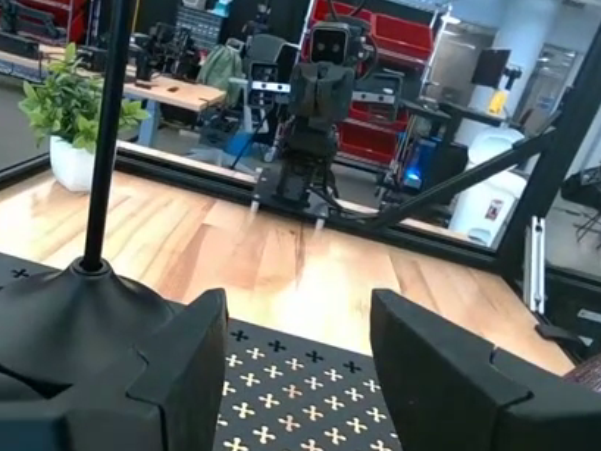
| forward end effector travel left to the tall black holder at (63, 322) | 0.036 metres |
| finger alignment to the tall black holder at (63, 322) | Left: 0.072 metres / down: 0.024 metres |
